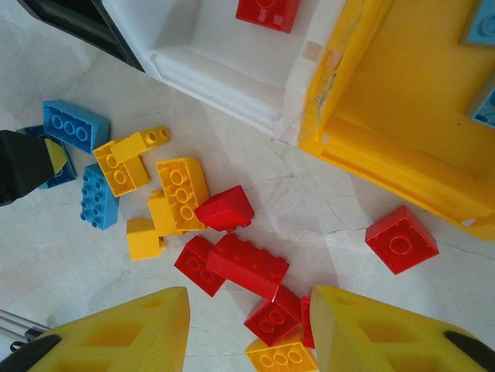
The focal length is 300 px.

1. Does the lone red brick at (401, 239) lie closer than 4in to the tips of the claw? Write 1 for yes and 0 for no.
0
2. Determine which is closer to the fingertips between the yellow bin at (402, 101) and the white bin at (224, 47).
the yellow bin
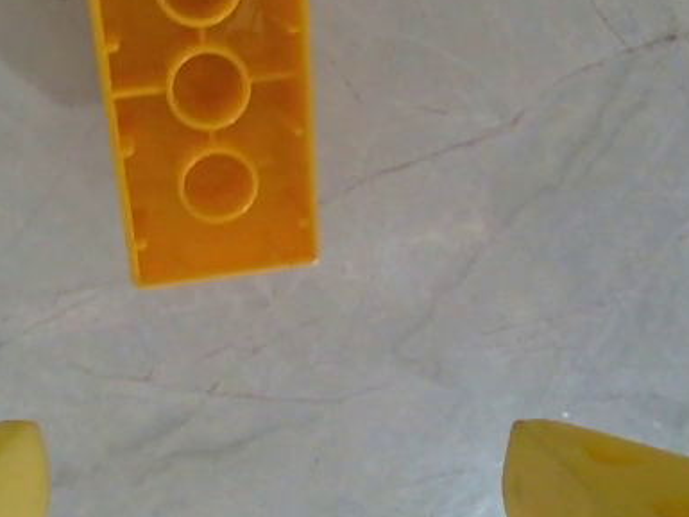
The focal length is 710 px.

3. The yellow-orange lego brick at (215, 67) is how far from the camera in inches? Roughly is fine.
4in
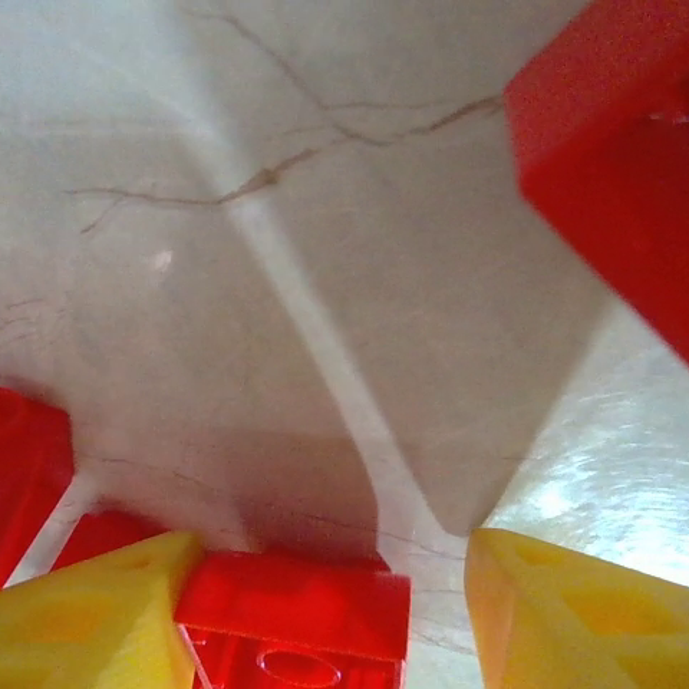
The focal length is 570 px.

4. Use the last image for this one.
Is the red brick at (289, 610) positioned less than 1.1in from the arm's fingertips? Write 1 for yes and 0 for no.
1
